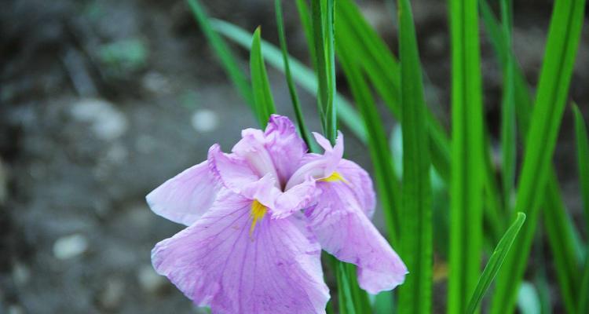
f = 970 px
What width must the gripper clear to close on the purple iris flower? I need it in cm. 11
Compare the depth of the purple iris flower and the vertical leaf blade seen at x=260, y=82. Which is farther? vertical leaf blade
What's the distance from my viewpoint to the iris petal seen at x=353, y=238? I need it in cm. 50
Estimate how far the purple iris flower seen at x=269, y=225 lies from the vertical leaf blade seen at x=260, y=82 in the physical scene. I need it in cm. 11
